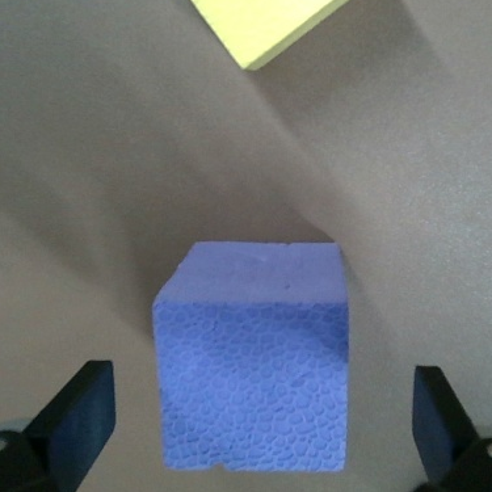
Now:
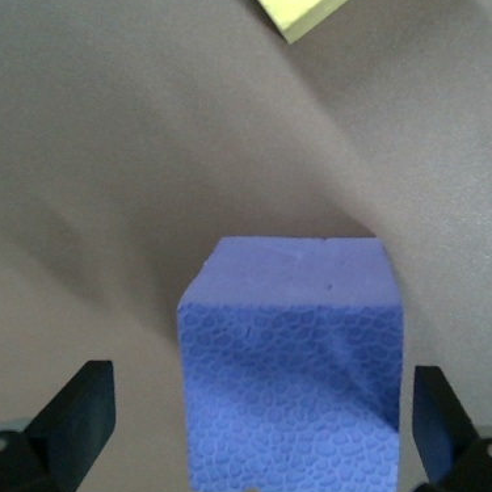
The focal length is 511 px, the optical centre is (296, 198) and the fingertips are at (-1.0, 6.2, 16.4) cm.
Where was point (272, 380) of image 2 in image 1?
[236, 367]
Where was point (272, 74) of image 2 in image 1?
[240, 96]
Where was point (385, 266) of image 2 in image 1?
[338, 269]
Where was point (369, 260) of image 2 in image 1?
[324, 263]
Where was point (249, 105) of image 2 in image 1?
[220, 124]
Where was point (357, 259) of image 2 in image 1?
[314, 261]
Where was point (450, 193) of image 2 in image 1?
[400, 203]
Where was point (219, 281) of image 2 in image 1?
[191, 281]
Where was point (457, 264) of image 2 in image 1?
[407, 266]
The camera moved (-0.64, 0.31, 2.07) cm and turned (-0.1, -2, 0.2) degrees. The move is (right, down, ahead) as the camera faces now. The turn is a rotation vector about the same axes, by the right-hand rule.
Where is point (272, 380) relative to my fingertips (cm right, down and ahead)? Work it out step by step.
In image 1: (236, 367)
Lens distortion: small
With the camera's turn undone = (236, 367) rotated by (0.1, 2, -0.2) degrees = (255, 366)
Shift in x = 255 - 272 = -17 px
Pixels from centre = 255 - 296 = -41 px
Depth = (focal length * move right - pixels from centre * move ahead) / shift = (511 * (-0.64) - (-41) * 2.07) / (-17) = (-327.04 - (-84.87)) / (-17) = -242.17 / (-17) = 14.2 cm
Right of the camera = (x - centre x) * depth / focal length = (272 - 296) * 14.2 / 511 = -0.7 cm
Down from the camera = (y - centre y) * depth / focal length = (380 - 198) * 14.2 / 511 = 5.1 cm
Offset = (right, down, depth) - fingertips = (-0.7, 5.1, 14.2) - (-1.0, 6.2, 16.4) = (0.3, -1.1, -2.2) cm
Would the fingertips close on that exact spot? maybe
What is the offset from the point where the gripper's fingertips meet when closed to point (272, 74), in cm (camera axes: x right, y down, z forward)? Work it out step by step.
In image 1: (240, 96)
Lens distortion: small
With the camera's turn undone = (240, 96) rotated by (0.1, 2, -0.2) degrees = (258, 96)
Shift in y = 96 - 74 = 22 px
Pixels from centre = 96 - 198 = -102 px
Depth = (focal length * move down - pixels from centre * move ahead) / shift = (511 * 0.31 - (-102) * 2.07) / 22 = (158.41 - (-211.14)) / 22 = 369.55 / 22 = 16.8 cm
Right of the camera = (x - centre x) * depth / focal length = (272 - 296) * 16.8 / 511 = -0.8 cm
Down from the camera = (y - centre y) * depth / focal length = (74 - 198) * 16.8 / 511 = -4.1 cm
Offset = (right, down, depth) - fingertips = (-0.8, -4.1, 16.8) - (-1.0, 6.2, 16.4) = (0.2, -10.3, 0.4) cm
Would the fingertips close on that exact spot? no
